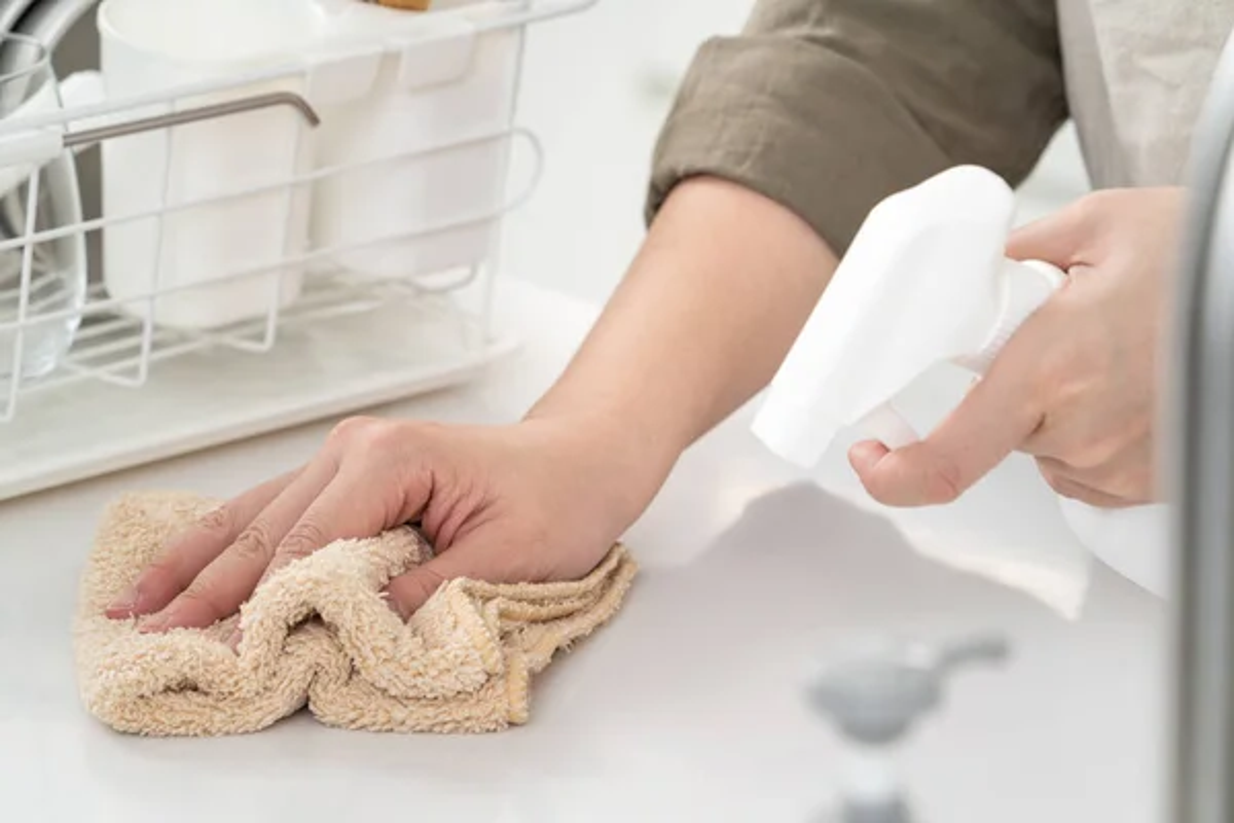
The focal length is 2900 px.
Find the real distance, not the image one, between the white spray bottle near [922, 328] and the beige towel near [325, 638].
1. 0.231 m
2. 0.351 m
1

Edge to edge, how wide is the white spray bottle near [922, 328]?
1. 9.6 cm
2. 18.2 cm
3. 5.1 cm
1

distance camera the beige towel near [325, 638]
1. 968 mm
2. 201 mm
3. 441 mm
1

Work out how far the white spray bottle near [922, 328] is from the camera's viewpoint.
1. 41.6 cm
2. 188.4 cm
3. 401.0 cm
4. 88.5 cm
4

